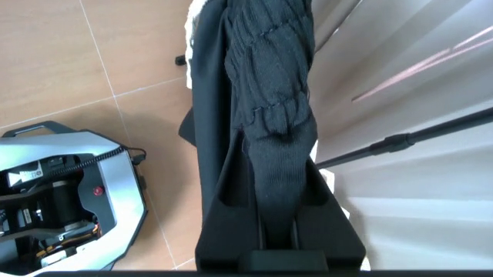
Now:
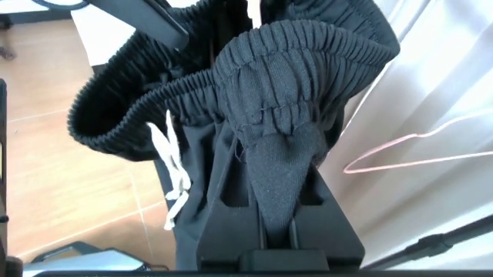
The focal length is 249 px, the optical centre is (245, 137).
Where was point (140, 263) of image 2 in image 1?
[116, 145]
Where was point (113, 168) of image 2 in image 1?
[79, 48]
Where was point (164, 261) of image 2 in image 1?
[142, 144]
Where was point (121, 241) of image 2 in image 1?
[95, 125]
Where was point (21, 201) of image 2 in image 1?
out of view
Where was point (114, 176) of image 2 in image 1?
[81, 57]
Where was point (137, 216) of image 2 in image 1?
[111, 102]
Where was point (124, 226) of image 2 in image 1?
[98, 111]
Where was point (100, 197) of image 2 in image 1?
[68, 79]
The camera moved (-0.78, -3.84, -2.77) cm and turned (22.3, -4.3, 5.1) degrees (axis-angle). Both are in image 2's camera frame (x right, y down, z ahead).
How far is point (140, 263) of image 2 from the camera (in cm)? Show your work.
In image 1: (116, 145)
Lens distortion: small
Without the rotation = (116, 145) rotated by (-22.3, 4.3, -5.1) degrees = (133, 258)
Shift in x = 133 − 140 = -7 px, too small to triangulate
Estimated depth ≈ 83.0 cm
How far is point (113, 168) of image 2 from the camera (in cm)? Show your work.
In image 1: (79, 48)
Lens distortion: small
Without the rotation = (79, 48) rotated by (-22.3, 4.3, -5.1) degrees = (109, 163)
Shift in y = 163 − 168 = -5 px, too small to triangulate
Estimated depth ≈ 129.0 cm
